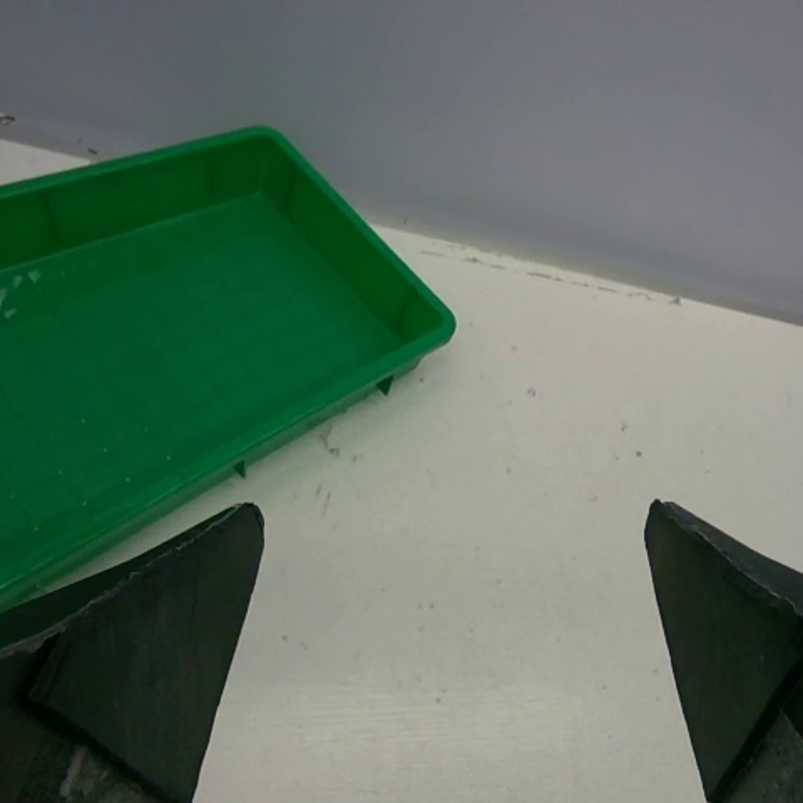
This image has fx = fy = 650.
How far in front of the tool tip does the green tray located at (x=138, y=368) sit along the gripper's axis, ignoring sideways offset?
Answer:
0.241 meters
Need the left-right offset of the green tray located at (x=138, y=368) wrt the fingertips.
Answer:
Left by 0.242 meters
